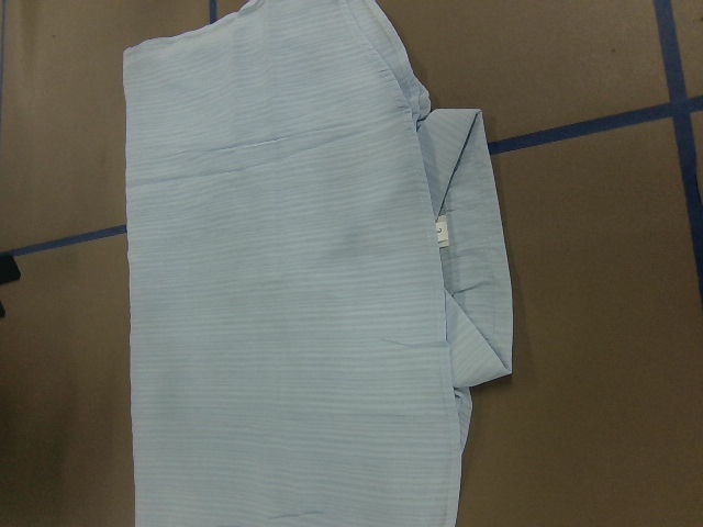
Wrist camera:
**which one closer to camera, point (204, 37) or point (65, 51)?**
point (204, 37)

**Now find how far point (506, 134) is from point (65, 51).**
23.0 inches

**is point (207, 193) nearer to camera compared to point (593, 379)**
no

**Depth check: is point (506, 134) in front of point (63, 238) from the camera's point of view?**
yes

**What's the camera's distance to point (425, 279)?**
15.7 inches

